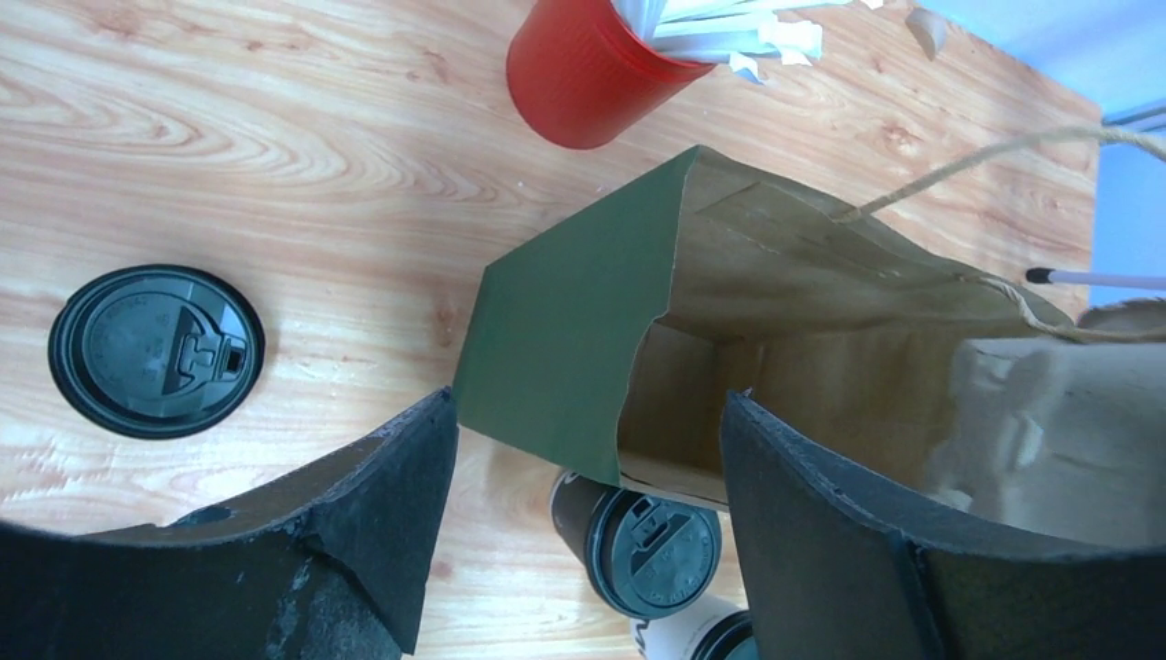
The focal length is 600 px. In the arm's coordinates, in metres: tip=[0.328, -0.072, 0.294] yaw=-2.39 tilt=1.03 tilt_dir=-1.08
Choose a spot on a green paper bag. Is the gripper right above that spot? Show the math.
Green paper bag: pixel (697, 292)
Spot straight below the gripper: (424, 389)
Offset right in the image ≈ 0.144 m
Offset up in the image ≈ 0.062 m
Image right, in the arm's axes = (cos(yaw), sin(yaw)) = (cos(-2.39), sin(-2.39)) = (-0.731, -0.683)
Image up, in the arm's axes = (-sin(yaw), cos(yaw)) = (0.683, -0.731)
Move = offset right * image right + offset up * image up = 0.144 * (-0.731, -0.683) + 0.062 * (0.683, -0.731) = (-0.063, -0.144) m
New position = tip + move = (0.328, -0.072) + (-0.063, -0.144) = (0.265, -0.216) m
Distance to move = sqrt((-0.063)^2 + (-0.144)^2) = 0.157 m
Lined up (within 0.02 m)? 0.157 >= 0.02, so no
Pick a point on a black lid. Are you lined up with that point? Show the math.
Black lid: pixel (156, 340)
Spot straight below the gripper: (424, 389)
Offset right in the image ≈ -0.147 m
Offset up in the image ≈ 0.025 m
Image right, in the arm's axes = (cos(yaw), sin(yaw)) = (cos(-2.39), sin(-2.39)) = (-0.731, -0.683)
Image up, in the arm's axes = (-sin(yaw), cos(yaw)) = (0.683, -0.731)
Move = offset right * image right + offset up * image up = -0.147 * (-0.731, -0.683) + 0.025 * (0.683, -0.731) = (0.125, 0.082) m
New position = tip + move = (0.328, -0.072) + (0.125, 0.082) = (0.453, 0.010) m
Distance to move = sqrt(0.125^2 + 0.082^2) = 0.149 m
Lined up (within 0.02 m)? 0.149 >= 0.02, so no
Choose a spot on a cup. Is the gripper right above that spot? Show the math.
Cup: pixel (641, 539)
Spot straight below the gripper: (424, 389)
Offset right in the image ≈ 0.109 m
Offset up in the image ≈ -0.084 m
Image right, in the arm's axes = (cos(yaw), sin(yaw)) = (cos(-2.39), sin(-2.39)) = (-0.731, -0.683)
Image up, in the arm's axes = (-sin(yaw), cos(yaw)) = (0.683, -0.731)
Move = offset right * image right + offset up * image up = 0.109 * (-0.731, -0.683) + (-0.084) * (0.683, -0.731) = (-0.137, -0.013) m
New position = tip + move = (0.328, -0.072) + (-0.137, -0.013) = (0.191, -0.085) m
Distance to move = sqrt((-0.137)^2 + (-0.013)^2) = 0.138 m
Lined up (within 0.02 m)? 0.138 >= 0.02, so no
